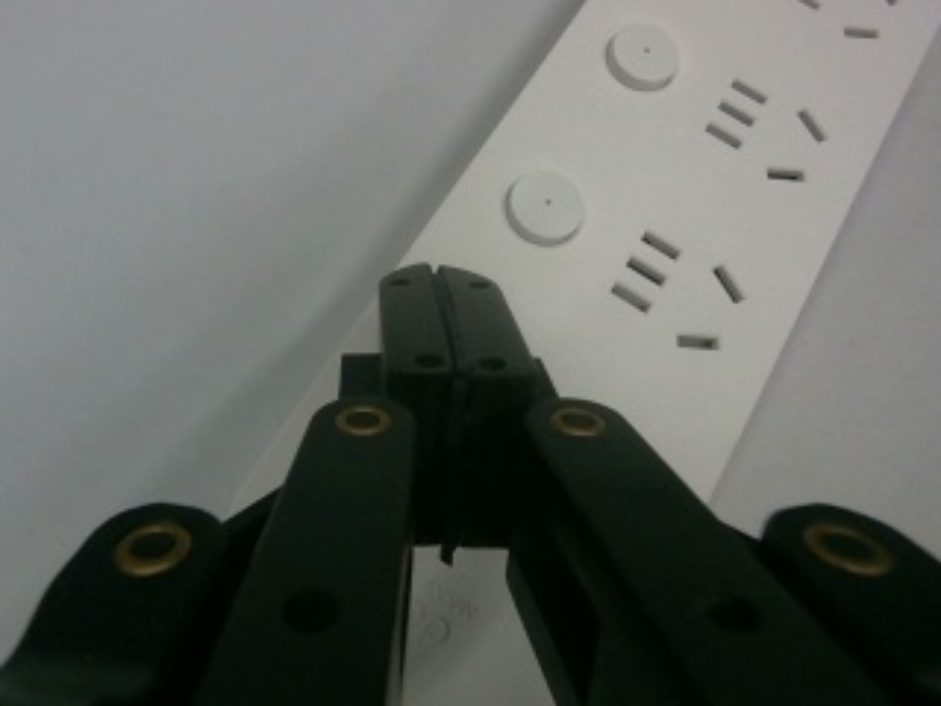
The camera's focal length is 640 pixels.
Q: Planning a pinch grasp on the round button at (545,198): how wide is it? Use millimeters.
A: Approx. 15 mm.
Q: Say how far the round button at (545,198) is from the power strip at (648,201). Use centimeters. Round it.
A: Approx. 2 cm.
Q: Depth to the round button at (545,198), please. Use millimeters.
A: Approx. 123 mm.
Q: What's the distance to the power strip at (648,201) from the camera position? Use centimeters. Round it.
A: Approx. 13 cm.
